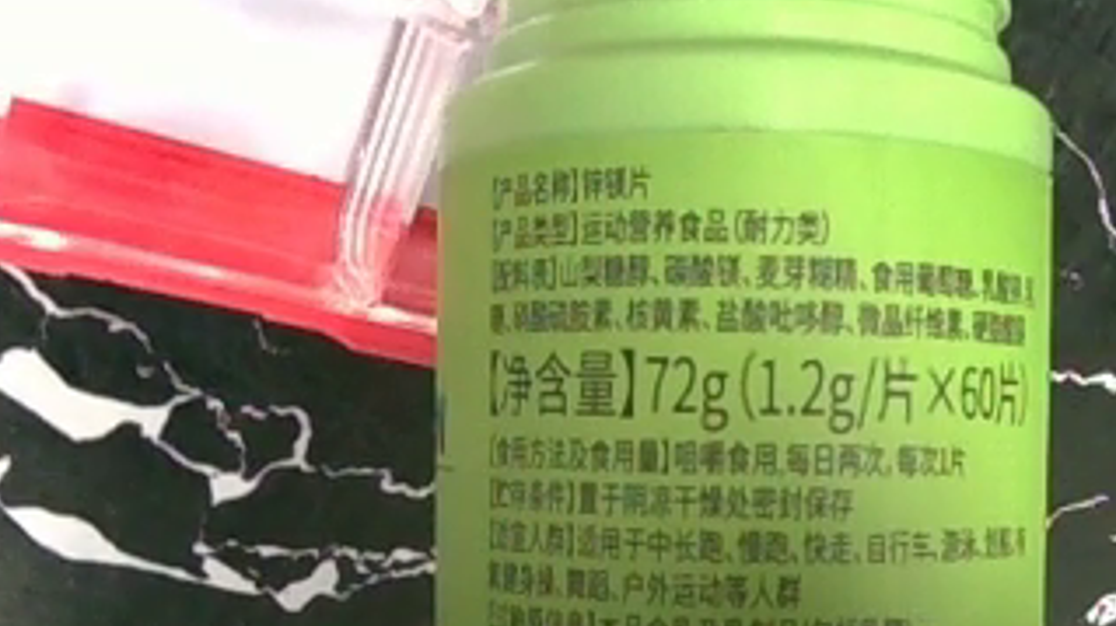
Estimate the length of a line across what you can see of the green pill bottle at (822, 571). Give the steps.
Physical span ≈ 4.5 cm
Endpoints: (439, 566), (1040, 574)
Span in pixels = √((1040 - 439)² + (574 - 566)²) = 601 px
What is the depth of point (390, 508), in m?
0.18
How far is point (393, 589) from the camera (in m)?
0.19
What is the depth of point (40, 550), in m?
0.16
